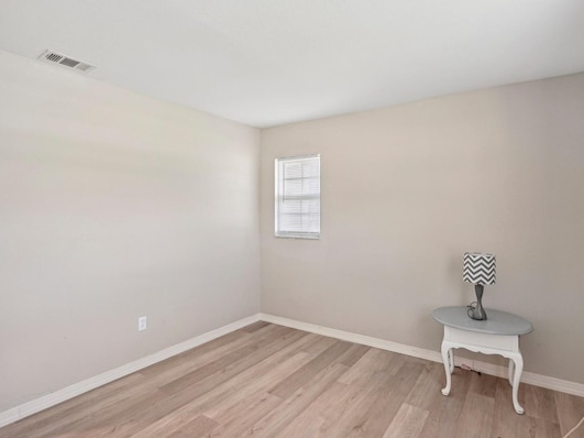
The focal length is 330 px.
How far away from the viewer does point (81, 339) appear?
8.39ft

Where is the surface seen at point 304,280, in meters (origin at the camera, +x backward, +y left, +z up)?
(-3.84, -0.15, -0.72)

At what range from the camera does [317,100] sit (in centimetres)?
309

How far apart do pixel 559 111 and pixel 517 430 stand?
226cm

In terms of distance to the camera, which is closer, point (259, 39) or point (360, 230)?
point (259, 39)

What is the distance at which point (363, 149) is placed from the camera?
3.39m

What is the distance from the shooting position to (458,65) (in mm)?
2328

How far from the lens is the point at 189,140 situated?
3.35 meters

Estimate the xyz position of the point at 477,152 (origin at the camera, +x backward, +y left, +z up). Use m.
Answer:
(-2.77, -1.59, 0.57)

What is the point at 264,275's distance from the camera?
4.19m

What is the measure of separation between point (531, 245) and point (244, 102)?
276 centimetres

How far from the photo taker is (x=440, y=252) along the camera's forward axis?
294 cm

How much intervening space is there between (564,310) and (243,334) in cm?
296

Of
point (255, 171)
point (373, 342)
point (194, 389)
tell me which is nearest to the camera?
point (194, 389)

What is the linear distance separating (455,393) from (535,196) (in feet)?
5.36

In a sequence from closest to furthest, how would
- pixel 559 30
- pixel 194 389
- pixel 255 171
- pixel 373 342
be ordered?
pixel 559 30
pixel 194 389
pixel 373 342
pixel 255 171

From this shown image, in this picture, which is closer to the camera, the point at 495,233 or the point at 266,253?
the point at 495,233

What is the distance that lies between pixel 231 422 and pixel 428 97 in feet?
10.0

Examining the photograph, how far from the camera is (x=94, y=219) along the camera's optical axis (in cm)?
262

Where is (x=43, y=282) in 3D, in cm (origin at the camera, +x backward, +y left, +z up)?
(-235, 174, -44)

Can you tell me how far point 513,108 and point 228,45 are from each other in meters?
2.26

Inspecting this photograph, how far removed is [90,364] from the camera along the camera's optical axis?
2.60m
